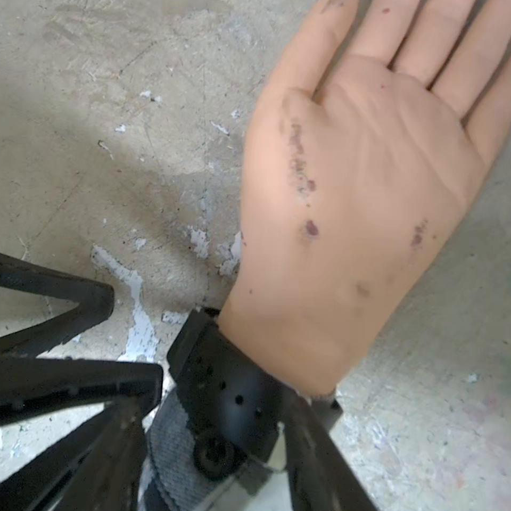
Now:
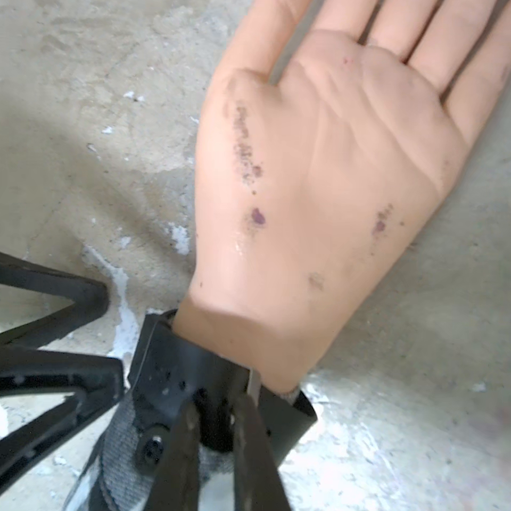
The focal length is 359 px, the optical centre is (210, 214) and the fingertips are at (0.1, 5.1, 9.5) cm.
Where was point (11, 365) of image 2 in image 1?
[68, 378]
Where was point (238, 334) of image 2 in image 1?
[290, 340]
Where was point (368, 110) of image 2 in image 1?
[404, 133]
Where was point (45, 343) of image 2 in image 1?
[48, 348]
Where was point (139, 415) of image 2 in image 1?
[191, 418]
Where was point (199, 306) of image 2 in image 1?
[247, 313]
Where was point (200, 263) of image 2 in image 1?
[247, 270]
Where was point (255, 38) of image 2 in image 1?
[305, 59]
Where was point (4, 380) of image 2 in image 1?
[60, 393]
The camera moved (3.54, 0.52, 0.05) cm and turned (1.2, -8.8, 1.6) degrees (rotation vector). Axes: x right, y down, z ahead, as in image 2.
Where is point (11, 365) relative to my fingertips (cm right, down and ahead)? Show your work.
Same point in image 1: (68, 378)
Lens distortion: small
Corrected for the turn = (68, 378) rotated by (-1.2, 8.8, -1.6) degrees = (132, 382)
Shift in x = 132 - 11 = 121 px
Pixels from centre = 132 - 210 = -78 px
Depth = (focal length * move right - pixels from centre * move ahead) / shift = (359 * 3.54 - (-78) * 0.05) / 121 = (1270.86 - (-3.9)) / 121 = 1274.76 / 121 = 10.5 cm
Right of the camera ≈ -5.8 cm
Down from the camera ≈ 4.1 cm
From the fingertips = (right, down, depth) - fingertips = (-5.8, 4.1, 10.5) - (0.1, 5.1, 9.5) = (-5.9, -1.0, 1.0) cm
Would closing now pinch that exact spot? no
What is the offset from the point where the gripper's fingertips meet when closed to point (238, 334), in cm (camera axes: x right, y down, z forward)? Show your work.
Same point in image 1: (290, 340)
Lens distortion: small
Corrected for the turn = (290, 340) rotated by (-1.2, 8.8, -1.6) degrees = (355, 352)
Shift in x = 355 - 238 = 117 px
Pixels from centre = 355 - 210 = 145 px
Depth = (focal length * move right - pixels from centre * move ahead) / shift = (359 * 3.54 - 145 * 0.05) / 117 = (1270.86 - 7.25) / 117 = 1263.61 / 117 = 10.8 cm
Right of the camera ≈ 0.8 cm
Down from the camera ≈ 3.4 cm
From the fingertips = (right, down, depth) - fingertips = (0.8, 3.4, 10.8) - (0.1, 5.1, 9.5) = (0.7, -1.7, 1.3) cm
Would closing now pinch that exact spot? no
